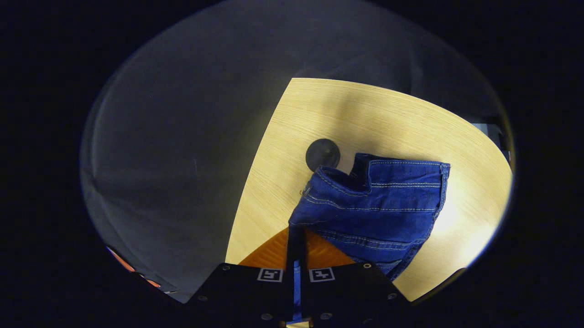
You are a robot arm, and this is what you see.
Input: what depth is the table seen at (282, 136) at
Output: The camera is 259 millimetres from the table seen at (282, 136).
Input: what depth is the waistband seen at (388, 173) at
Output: The camera is 137 millimetres from the waistband seen at (388, 173).
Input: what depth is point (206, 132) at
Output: The camera is 172 millimetres from point (206, 132).
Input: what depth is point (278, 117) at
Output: The camera is 267 millimetres from point (278, 117).
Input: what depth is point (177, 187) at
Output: The camera is 170 millimetres from point (177, 187).
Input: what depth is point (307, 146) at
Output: The camera is 229 millimetres from point (307, 146).
